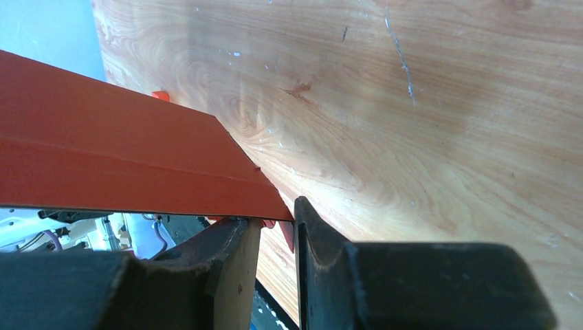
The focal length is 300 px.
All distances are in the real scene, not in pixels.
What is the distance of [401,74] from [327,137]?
5.8cm

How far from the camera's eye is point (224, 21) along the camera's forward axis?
0.748 feet

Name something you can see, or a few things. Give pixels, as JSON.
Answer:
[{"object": "box", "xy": [124, 158]}]

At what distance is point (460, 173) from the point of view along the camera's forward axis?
12.3 centimetres

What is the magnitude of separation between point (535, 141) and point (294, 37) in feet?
0.43

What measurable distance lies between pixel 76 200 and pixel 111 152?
2.8cm

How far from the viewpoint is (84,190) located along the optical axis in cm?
9.1

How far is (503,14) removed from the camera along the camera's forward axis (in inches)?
3.90

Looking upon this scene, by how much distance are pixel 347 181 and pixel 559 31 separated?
10.9 centimetres

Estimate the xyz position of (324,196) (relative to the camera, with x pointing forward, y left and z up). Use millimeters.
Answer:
(191, -23, -22)

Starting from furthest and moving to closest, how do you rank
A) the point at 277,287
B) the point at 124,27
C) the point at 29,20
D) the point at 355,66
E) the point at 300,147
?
the point at 29,20 → the point at 124,27 → the point at 277,287 → the point at 300,147 → the point at 355,66

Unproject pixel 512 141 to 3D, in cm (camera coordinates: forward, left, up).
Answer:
(10.6, -8.2, 0.8)

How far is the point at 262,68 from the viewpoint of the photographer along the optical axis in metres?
0.21

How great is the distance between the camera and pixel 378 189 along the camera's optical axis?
0.16 metres

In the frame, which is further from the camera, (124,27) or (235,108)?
(124,27)

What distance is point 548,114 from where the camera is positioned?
3.82 inches

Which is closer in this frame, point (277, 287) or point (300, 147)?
point (300, 147)

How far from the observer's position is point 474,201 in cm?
12.2
